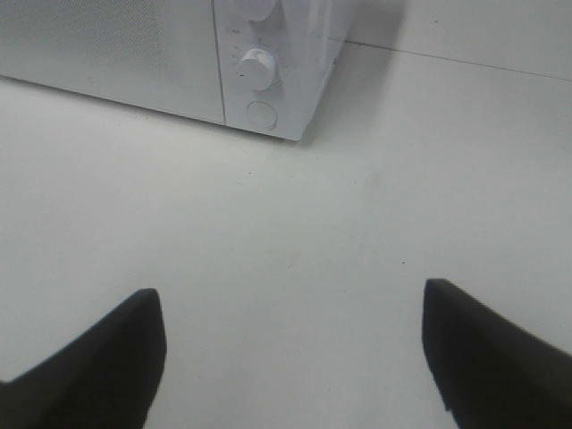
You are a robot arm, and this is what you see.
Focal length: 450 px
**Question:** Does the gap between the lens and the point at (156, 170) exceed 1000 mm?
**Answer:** No.

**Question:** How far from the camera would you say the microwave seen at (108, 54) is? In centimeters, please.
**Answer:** Somewhere near 49.6 cm.

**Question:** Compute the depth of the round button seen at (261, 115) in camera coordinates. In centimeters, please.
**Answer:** 49.4 cm from the camera.

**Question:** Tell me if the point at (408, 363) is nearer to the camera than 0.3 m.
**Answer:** No.

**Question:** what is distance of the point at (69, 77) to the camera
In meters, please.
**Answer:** It's about 0.545 m away.

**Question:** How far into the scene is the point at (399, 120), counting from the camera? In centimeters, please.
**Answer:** The point at (399, 120) sits about 56.6 cm away.

